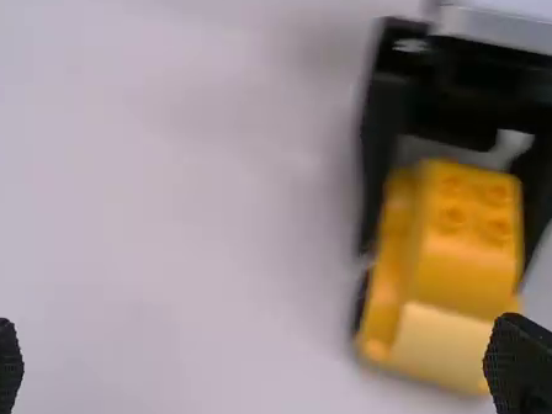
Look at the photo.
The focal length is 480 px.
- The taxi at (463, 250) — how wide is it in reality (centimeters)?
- 5.3 cm
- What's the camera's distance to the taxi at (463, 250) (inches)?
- 6.7 in
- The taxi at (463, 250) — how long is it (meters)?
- 0.090 m
